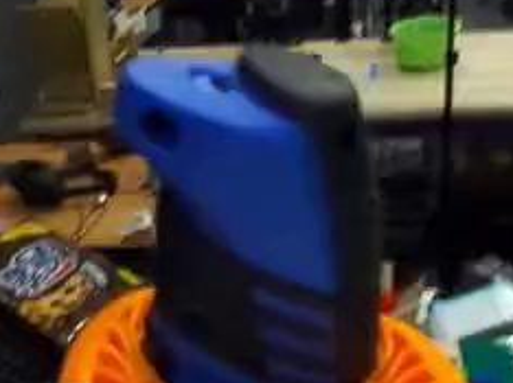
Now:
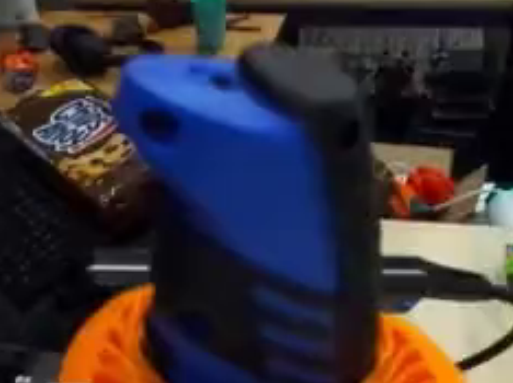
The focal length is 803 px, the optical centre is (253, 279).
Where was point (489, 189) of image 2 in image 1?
[429, 300]
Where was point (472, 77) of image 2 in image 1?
[414, 177]
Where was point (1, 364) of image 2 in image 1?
out of view
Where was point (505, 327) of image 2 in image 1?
out of view
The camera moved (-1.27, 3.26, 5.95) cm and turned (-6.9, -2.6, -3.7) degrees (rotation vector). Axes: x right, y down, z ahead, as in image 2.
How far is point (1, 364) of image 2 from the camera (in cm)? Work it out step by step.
In image 1: out of view, so can't triangulate
Estimated depth ≈ 40.2 cm
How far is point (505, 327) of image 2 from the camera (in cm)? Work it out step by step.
In image 1: out of view, so can't triangulate
Estimated depth ≈ 73.5 cm
